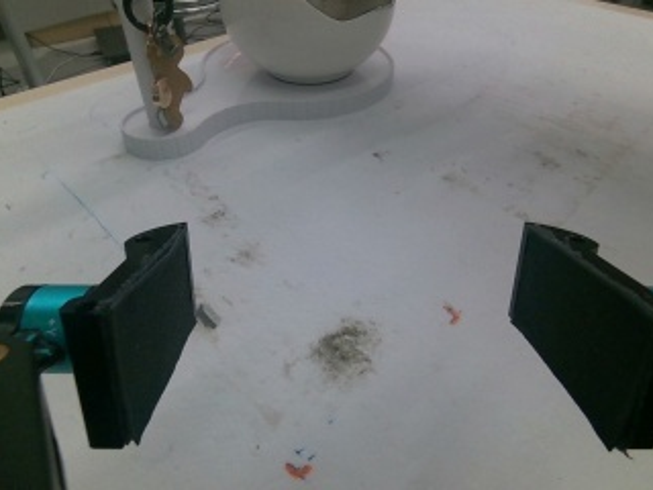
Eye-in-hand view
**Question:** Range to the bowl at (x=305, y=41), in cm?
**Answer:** 31.3 cm.

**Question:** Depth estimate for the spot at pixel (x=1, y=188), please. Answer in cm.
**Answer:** 26.9 cm.

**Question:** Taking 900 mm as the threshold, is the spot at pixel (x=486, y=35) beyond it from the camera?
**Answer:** No.

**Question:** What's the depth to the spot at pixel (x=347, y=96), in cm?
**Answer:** 34.7 cm.

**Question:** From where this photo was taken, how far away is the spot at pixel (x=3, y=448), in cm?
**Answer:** 4.7 cm.

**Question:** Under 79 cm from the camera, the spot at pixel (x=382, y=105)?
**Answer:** Yes.

